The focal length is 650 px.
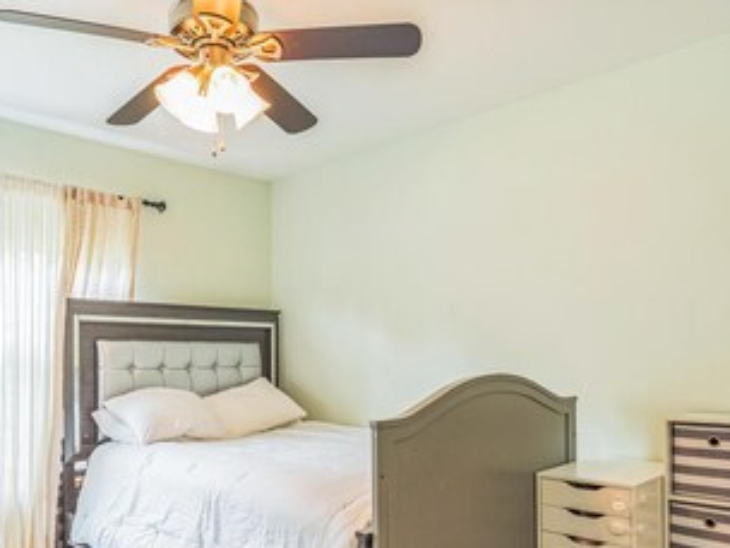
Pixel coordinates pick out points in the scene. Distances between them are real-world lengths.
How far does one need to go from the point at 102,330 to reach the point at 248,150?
56.0 inches

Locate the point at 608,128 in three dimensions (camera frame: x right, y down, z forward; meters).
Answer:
(1.07, -0.63, 3.27)

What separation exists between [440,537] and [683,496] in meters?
1.09

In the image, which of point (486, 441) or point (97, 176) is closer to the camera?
point (486, 441)

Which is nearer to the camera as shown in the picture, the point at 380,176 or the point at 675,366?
the point at 675,366

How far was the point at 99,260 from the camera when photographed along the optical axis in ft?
11.7

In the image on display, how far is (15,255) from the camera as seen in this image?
319cm

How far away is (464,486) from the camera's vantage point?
229 centimetres

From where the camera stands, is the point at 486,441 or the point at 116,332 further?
the point at 116,332

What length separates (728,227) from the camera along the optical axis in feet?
9.60

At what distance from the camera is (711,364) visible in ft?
9.51

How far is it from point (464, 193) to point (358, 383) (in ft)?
4.23

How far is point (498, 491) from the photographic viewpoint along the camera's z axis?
247cm

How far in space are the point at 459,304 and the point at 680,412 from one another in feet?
3.83

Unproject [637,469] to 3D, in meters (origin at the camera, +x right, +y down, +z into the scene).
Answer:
(1.08, 0.81, 2.76)

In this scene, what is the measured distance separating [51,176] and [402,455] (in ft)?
8.68

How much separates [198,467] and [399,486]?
1.05 m

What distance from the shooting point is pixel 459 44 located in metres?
2.92

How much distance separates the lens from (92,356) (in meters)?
3.42

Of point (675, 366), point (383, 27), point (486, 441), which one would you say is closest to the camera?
point (383, 27)

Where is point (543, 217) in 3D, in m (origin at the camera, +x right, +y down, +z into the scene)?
(0.84, -0.25, 3.42)

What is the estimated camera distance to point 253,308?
175 inches

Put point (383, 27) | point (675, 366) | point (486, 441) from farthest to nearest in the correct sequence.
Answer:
point (675, 366)
point (486, 441)
point (383, 27)
